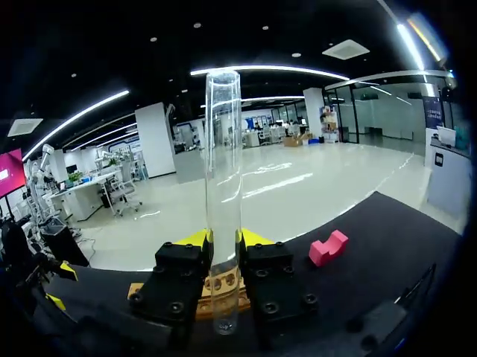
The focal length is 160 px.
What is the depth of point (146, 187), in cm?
388.4
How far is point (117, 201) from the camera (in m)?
2.78
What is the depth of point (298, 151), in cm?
487.7
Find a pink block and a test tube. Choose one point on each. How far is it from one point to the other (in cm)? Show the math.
Pink block: at (322, 253), depth ≈ 23.0 cm
Test tube: at (222, 91), depth ≈ 8.6 cm
Offset in the image plane ≈ 26.8 cm
Depth offset = 23.0 - 8.6 = 14.4 cm
Straight-line distance = sqrt(offset in the image plane^2 + depth offset^2) = sqrt(26.8^2 + 14.4^2) = 30.4 cm
